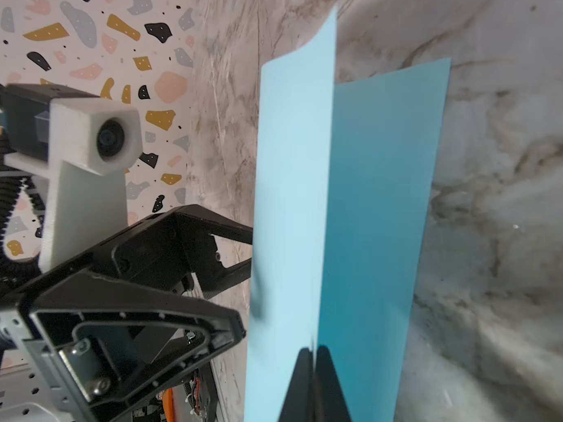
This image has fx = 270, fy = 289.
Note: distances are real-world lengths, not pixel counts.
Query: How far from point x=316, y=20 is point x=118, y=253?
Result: 6.5 inches
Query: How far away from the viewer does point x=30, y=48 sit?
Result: 19.7 inches
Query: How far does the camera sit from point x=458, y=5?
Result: 3.3 inches
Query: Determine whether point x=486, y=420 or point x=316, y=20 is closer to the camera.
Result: point x=486, y=420
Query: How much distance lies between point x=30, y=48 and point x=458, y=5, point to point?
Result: 25.7 inches
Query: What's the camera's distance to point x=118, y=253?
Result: 6.3 inches
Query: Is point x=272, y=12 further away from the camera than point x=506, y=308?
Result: yes
